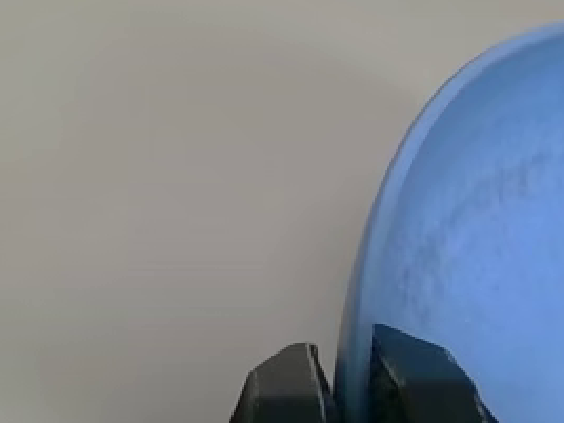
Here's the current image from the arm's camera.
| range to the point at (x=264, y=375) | 7.9 cm |
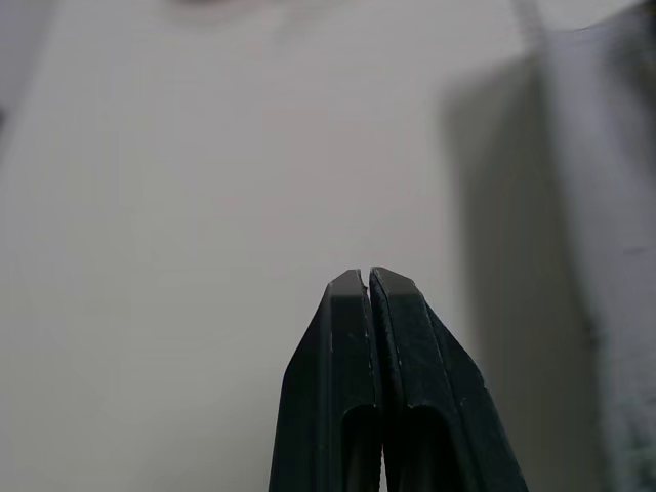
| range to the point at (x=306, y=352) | 6.8 cm |
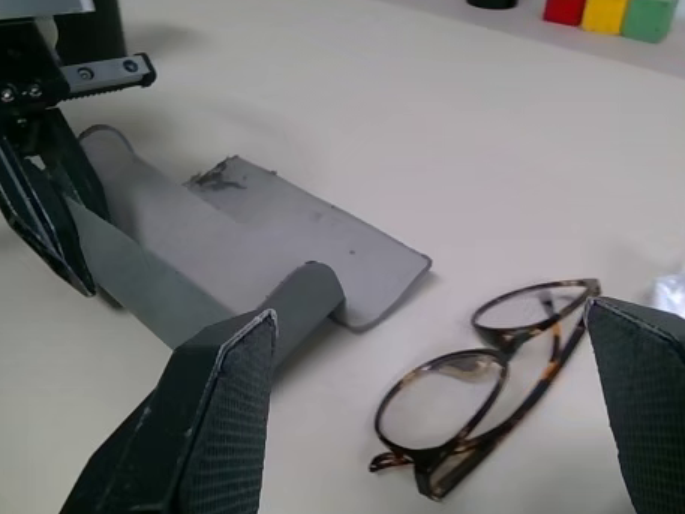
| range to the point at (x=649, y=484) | 7.7 cm |
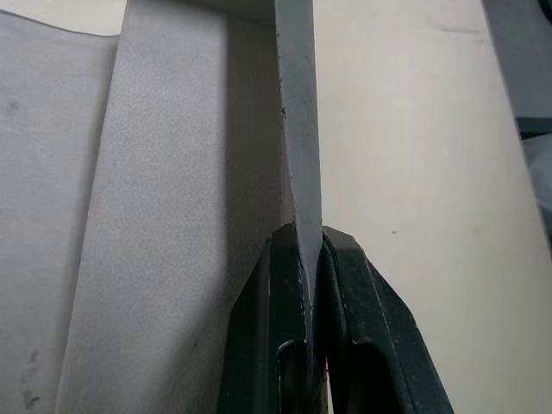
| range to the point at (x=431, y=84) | 14.5 cm |
